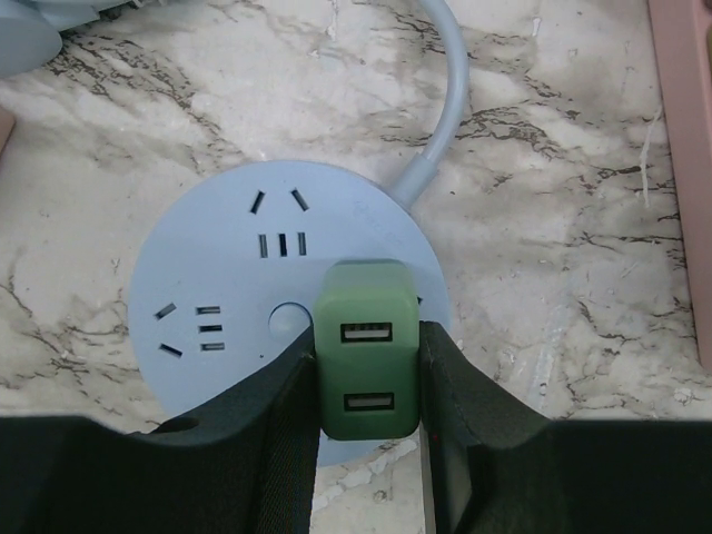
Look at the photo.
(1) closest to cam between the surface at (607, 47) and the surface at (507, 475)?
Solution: surface at (507, 475)
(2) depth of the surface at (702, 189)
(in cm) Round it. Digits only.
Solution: 16
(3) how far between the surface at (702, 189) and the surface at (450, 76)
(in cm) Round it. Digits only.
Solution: 10
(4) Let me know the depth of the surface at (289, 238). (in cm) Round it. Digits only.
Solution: 16
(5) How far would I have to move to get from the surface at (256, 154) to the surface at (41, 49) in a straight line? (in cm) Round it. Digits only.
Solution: 8
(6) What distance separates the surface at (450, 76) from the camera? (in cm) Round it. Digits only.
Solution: 17
